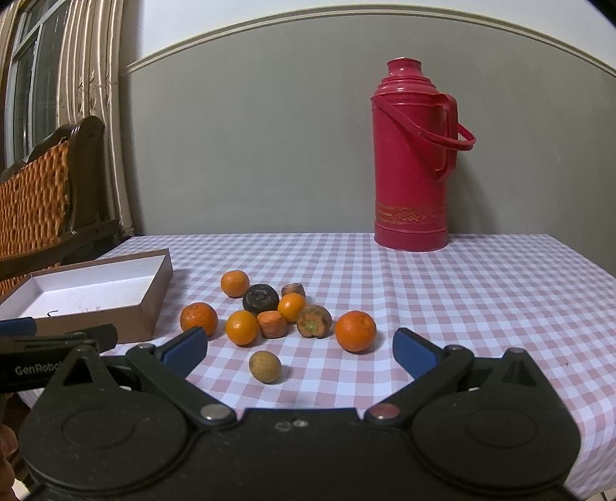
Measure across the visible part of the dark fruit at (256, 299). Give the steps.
Real span ~ 4.3 cm
Opposite edges: (242, 303), (277, 294)
Span in the image = sqrt((277 - 242)**2 + (303 - 294)**2) = 36 px
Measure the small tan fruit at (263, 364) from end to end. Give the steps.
Real span ~ 2.9 cm
Opposite edges: (256, 351), (274, 382)
Span in the image = sqrt((274 - 256)**2 + (382 - 351)**2) = 36 px
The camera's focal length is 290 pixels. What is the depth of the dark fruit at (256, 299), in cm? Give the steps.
Distance = focal length * real span / span in the image = 290 * 4.3 / 36 = 34.6 cm
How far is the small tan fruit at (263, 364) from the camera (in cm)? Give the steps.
Distance = focal length * real span / span in the image = 290 * 2.9 / 36 = 23.4 cm
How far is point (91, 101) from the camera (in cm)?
62.3
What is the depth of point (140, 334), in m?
0.277
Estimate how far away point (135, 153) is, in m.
0.722
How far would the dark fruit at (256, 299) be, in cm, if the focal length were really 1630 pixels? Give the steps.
Distance = focal length * real span / span in the image = 1630 * 4.3 / 36 = 194.7 cm
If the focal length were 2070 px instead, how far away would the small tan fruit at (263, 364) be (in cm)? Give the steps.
Distance = focal length * real span / span in the image = 2070 * 2.9 / 36 = 166.8 cm
